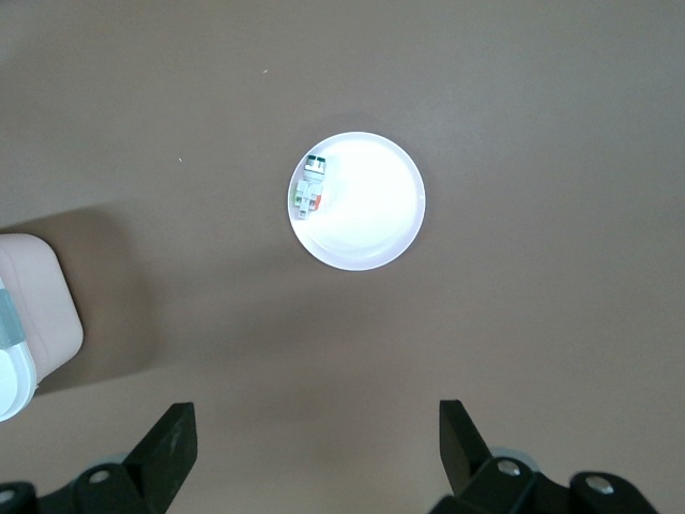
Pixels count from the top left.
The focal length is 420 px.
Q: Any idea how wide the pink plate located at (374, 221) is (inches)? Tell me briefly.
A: The physical width of the pink plate located at (374, 221) comes out to 7.3 in.
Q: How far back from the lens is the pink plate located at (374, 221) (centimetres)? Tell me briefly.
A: Measured from the camera, the pink plate located at (374, 221) is 57.6 cm away.
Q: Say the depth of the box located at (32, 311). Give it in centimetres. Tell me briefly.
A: The box located at (32, 311) lies at roughly 51.8 cm from the camera.
